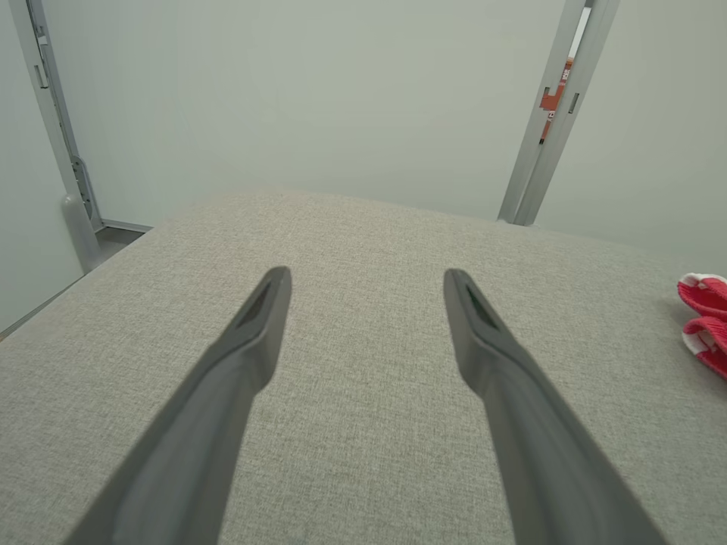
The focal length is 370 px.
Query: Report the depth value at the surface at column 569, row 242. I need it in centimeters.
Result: Approx. 42.9 cm.
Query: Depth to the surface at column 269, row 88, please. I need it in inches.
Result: Approx. 27.5 in.
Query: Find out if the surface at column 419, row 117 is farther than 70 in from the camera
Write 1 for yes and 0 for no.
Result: 0
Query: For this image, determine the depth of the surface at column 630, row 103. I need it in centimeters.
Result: Approx. 62.8 cm.
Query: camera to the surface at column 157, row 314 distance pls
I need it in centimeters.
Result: Approx. 27.0 cm.
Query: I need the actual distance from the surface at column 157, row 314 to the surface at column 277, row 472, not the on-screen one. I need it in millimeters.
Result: Approx. 153 mm.
